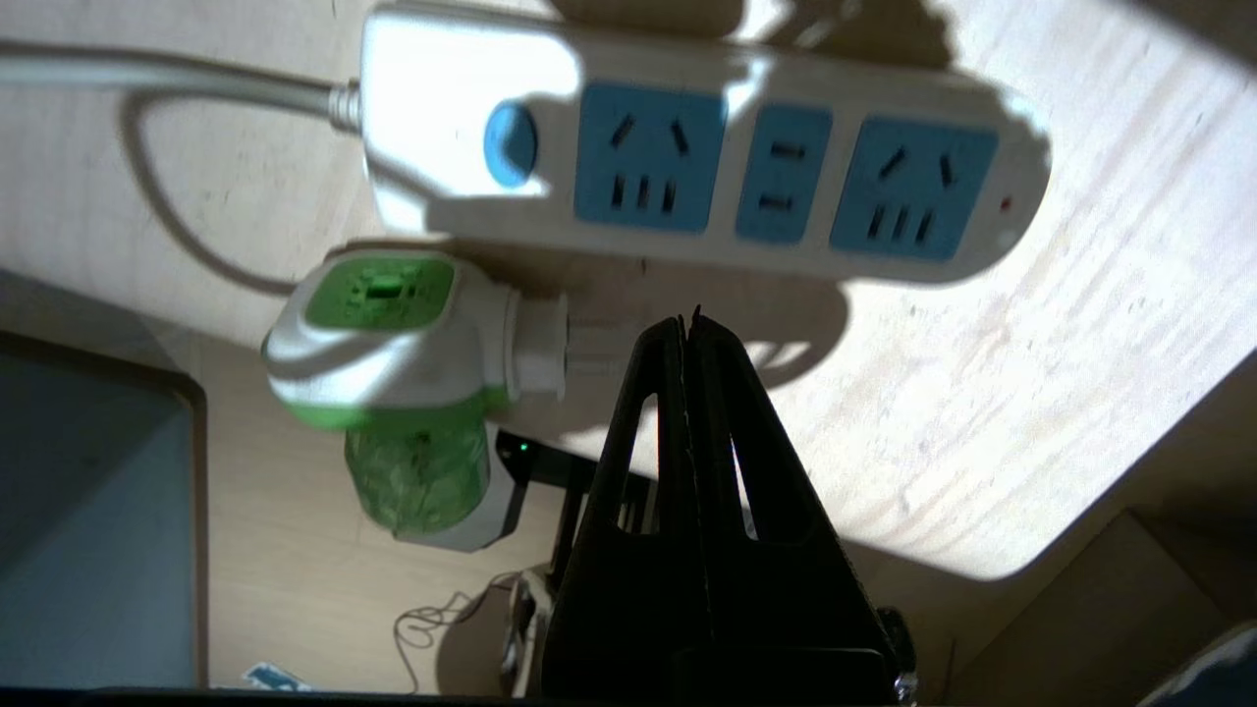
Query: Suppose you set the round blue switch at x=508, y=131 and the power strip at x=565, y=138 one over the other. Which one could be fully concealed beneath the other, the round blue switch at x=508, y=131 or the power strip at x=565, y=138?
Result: the round blue switch
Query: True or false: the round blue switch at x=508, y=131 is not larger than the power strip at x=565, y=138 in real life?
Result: true
